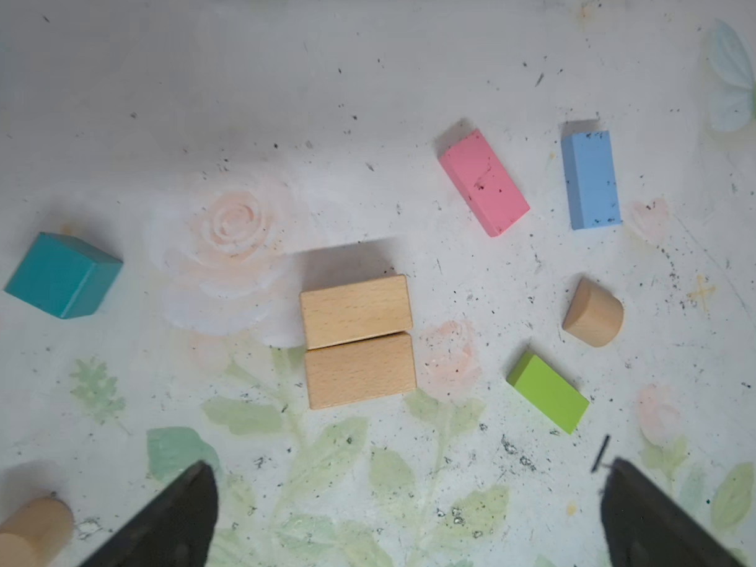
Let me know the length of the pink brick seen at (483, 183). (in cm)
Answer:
Looks like 6.1 centimeters.
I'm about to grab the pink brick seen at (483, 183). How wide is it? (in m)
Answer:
Around 0.033 meters, I'd say.
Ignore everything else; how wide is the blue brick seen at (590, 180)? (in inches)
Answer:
Probably around 1.3 inches.
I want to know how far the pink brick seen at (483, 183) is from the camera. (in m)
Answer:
0.264 meters.
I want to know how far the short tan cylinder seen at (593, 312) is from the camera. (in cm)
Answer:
I'd estimate 27.2 centimeters.
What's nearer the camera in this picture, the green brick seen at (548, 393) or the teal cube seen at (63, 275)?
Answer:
The teal cube, by the look of it.
